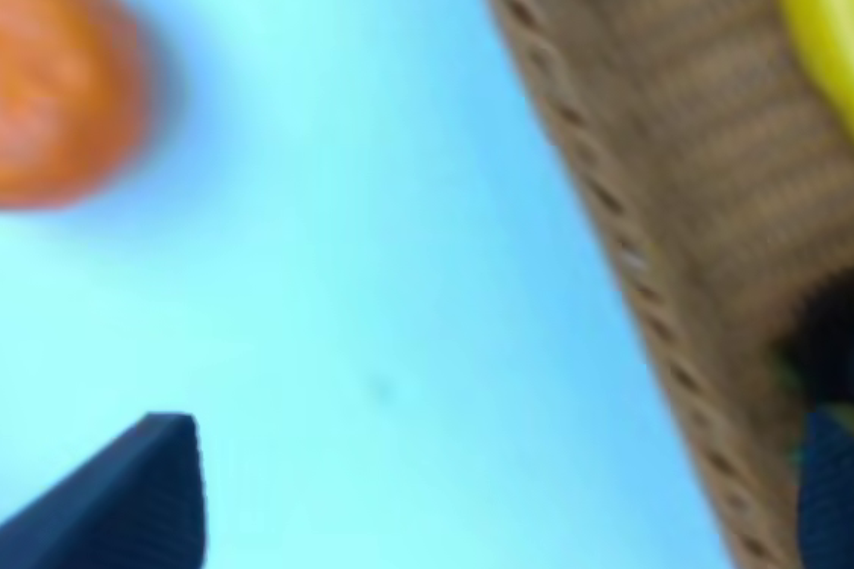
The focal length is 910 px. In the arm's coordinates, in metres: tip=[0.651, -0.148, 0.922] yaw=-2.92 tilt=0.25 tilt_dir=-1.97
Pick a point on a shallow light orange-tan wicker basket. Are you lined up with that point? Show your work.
Shallow light orange-tan wicker basket: at (730, 194)
Where the gripper would land: (407, 210)
Offset right in the image ~ 0.104 m
Offset up in the image ~ 0.005 m
Image right, in the arm's axes = (cos(yaw), sin(yaw)) = (cos(-2.92), sin(-2.92)) = (-0.976, -0.220)
Image up, in the arm's axes = (-sin(yaw), cos(yaw)) = (0.220, -0.976)
Move = offset right * image right + offset up * image up = 0.104 * (-0.976, -0.220) + 0.005 * (0.220, -0.976) = (-0.100, -0.028) m
Target = tip + move = (0.651, -0.148) + (-0.100, -0.028) = (0.551, -0.176) m
Distance to move = sqrt((-0.100)**2 + (-0.028)**2) = 0.104 m
Lined up (within 0.02 m)? 0.104 >= 0.02, so no
